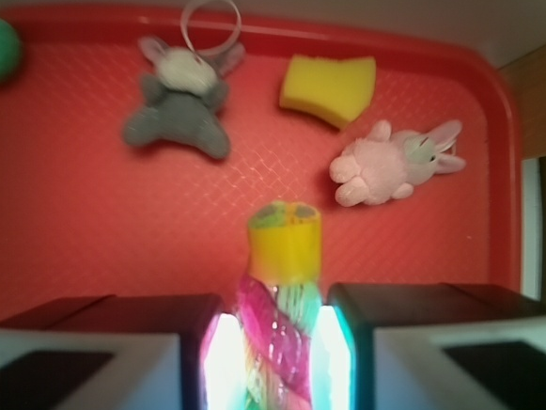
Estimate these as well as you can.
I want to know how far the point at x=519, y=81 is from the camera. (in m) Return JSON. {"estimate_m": 0.22}
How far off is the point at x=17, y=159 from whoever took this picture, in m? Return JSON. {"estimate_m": 0.18}
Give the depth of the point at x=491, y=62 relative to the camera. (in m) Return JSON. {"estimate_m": 0.23}
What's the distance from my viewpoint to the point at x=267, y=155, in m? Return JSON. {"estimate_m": 0.20}
